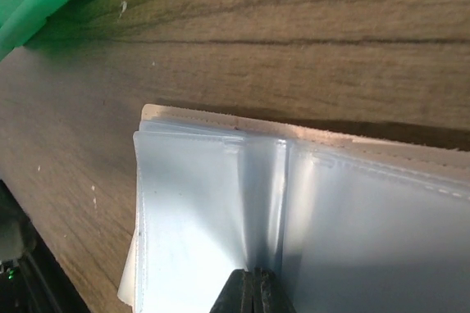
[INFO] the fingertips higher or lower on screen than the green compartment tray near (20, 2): lower
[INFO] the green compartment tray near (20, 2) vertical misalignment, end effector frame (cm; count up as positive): 8.2
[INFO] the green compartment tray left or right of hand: left
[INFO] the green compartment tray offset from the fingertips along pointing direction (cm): 10.7
